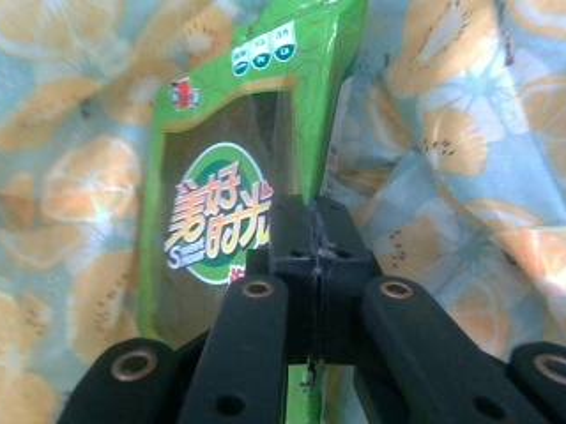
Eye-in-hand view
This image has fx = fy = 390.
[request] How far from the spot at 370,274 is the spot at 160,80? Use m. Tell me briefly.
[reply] Roughly 0.144m in a straight line.
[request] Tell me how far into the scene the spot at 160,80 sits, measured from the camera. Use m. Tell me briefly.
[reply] Its depth is about 0.176m.
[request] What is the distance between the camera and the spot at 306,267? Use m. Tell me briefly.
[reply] 0.079m or so.
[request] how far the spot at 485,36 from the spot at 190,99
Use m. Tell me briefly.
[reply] Estimated: 0.114m.
